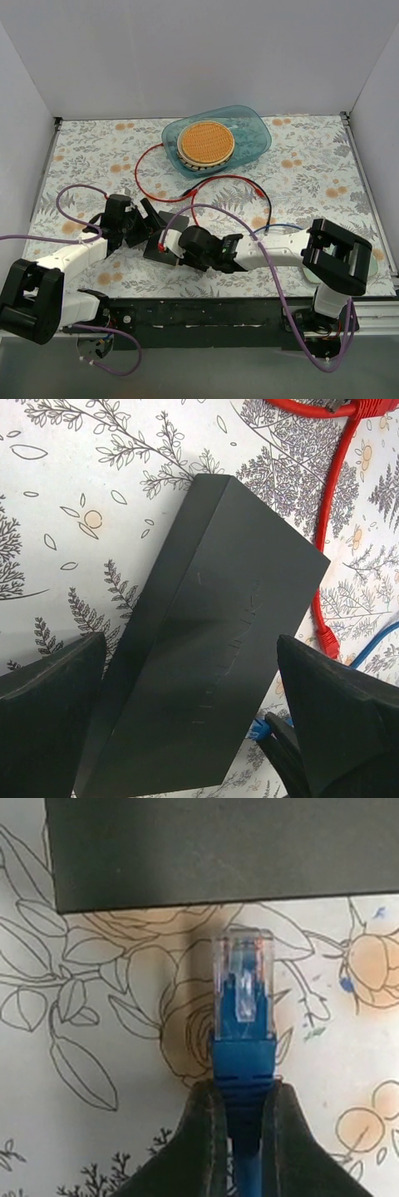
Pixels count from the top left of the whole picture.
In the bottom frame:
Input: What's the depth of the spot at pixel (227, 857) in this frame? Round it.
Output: About 12 cm from the camera.
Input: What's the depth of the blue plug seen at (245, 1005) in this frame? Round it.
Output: About 13 cm from the camera.
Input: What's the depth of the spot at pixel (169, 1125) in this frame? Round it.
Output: About 15 cm from the camera.
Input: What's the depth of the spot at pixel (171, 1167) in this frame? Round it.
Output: About 10 cm from the camera.
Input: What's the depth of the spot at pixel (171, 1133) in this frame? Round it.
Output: About 15 cm from the camera.
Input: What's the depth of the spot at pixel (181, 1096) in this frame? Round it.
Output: About 15 cm from the camera.
